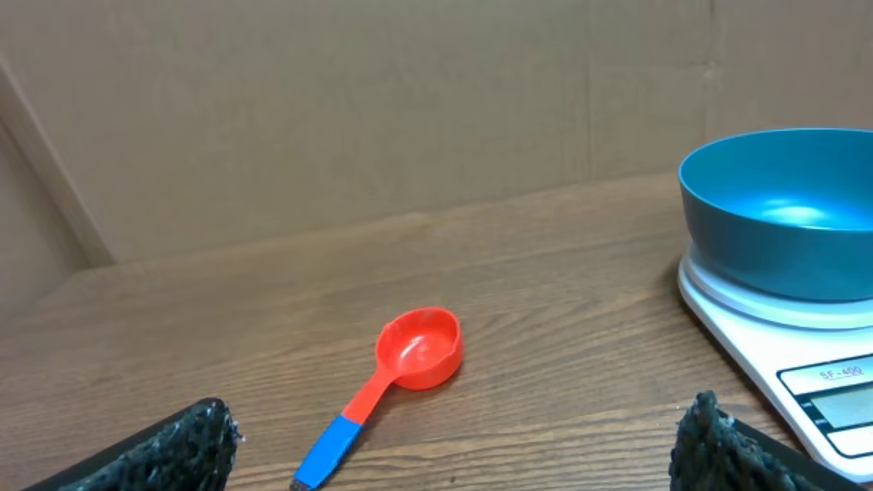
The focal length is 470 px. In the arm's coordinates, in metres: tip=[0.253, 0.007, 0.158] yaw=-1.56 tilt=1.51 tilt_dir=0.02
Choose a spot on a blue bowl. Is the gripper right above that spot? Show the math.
Blue bowl: at (801, 195)
Going straight down, the gripper lands: below the picture
Offset right in the picture ≈ 0.259 m
Offset up in the picture ≈ 0.283 m
Picture right, in the arm's axes = (cos(yaw), sin(yaw)) = (cos(-1.56), sin(-1.56)) = (0.011, -1.000)
Picture up, in the arm's axes = (-sin(yaw), cos(yaw)) = (1.000, 0.011)
Move = offset right × picture right + offset up × picture up = 0.259 × (0.011, -1.000) + 0.283 × (1.000, 0.011) = (0.286, -0.256) m
Target = tip + move = (0.253, 0.007) + (0.286, -0.256) = (0.539, -0.249) m
Distance to move = √(0.286² + (-0.256)²) = 0.384 m
Lined up (within 0.02 m)? 0.384 ≥ 0.02, so no
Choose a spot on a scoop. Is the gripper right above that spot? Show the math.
Scoop: at (421, 343)
Going straight down, the gripper lands: below the picture
Offset right in the picture ≈ -0.054 m
Offset up in the picture ≈ 0.213 m
Picture right, in the arm's axes = (cos(yaw), sin(yaw)) = (cos(-1.56), sin(-1.56)) = (0.011, -1.000)
Picture up, in the arm's axes = (-sin(yaw), cos(yaw)) = (1.000, 0.011)
Move = offset right × picture right + offset up × picture up = -0.054 × (0.011, -1.000) + 0.213 × (1.000, 0.011) = (0.212, 0.056) m
Target = tip + move = (0.253, 0.007) + (0.212, 0.056) = (0.465, 0.063) m
Distance to move = √(0.212² + 0.056²) = 0.219 m
Lined up (within 0.02 m)? 0.219 ≥ 0.02, so no
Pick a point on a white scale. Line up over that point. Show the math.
White scale: at (827, 354)
Going straight down, the gripper lands: below the picture
Offset right in the picture ≈ 0.198 m
Offset up in the picture ≈ 0.145 m
Picture right, in the arm's axes = (cos(yaw), sin(yaw)) = (cos(-1.56), sin(-1.56)) = (0.011, -1.000)
Picture up, in the arm's axes = (-sin(yaw), cos(yaw)) = (1.000, 0.011)
Move = offset right × picture right + offset up × picture up = 0.198 × (0.011, -1.000) + 0.145 × (1.000, 0.011) = (0.147, -0.196) m
Target = tip + move = (0.253, 0.007) + (0.147, -0.196) = (0.400, -0.189) m
Distance to move = √(0.147² + (-0.196)²) = 0.245 m
Lined up before moving (within 0.02 m)? 0.245 ≥ 0.02, so no
